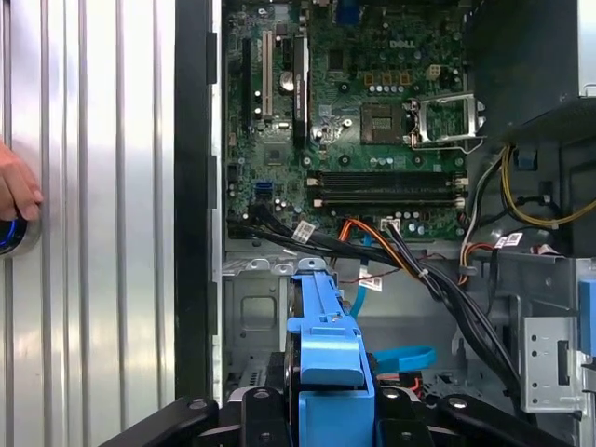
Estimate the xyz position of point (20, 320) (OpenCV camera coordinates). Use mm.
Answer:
(-294, 100, 390)

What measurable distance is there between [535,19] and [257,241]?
306 mm

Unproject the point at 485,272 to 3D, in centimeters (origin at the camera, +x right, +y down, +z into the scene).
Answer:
(17.7, 4.2, 34.2)

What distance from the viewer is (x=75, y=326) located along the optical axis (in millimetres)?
391

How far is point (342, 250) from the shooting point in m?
0.316

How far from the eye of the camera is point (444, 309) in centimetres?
39.7

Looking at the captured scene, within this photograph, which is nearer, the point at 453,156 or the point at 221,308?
the point at 221,308

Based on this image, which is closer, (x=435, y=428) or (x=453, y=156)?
(x=435, y=428)

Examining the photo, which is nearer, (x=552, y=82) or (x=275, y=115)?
(x=552, y=82)

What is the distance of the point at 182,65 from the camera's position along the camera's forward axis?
0.219 m

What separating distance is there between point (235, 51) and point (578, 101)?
0.994 ft

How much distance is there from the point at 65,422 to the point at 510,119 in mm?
531

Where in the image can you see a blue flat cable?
[405,357]

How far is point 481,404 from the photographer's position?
10.7cm

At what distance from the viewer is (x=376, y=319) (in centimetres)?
39.6

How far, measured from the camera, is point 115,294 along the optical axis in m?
0.392

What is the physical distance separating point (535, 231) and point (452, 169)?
106 millimetres

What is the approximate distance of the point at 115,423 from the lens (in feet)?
1.283
